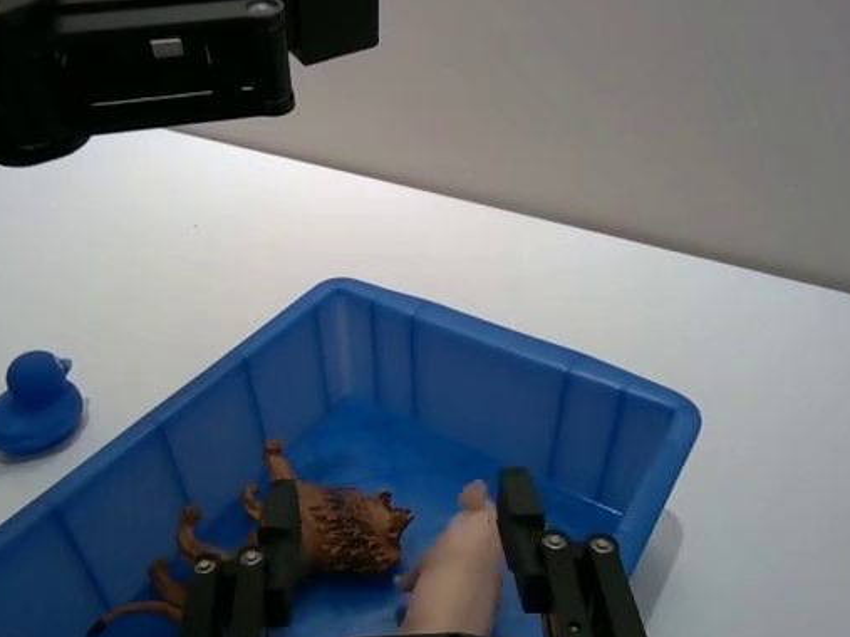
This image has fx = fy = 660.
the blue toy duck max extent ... 2 inches
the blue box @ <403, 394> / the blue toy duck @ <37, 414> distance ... 7 inches
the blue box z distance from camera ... 13 inches
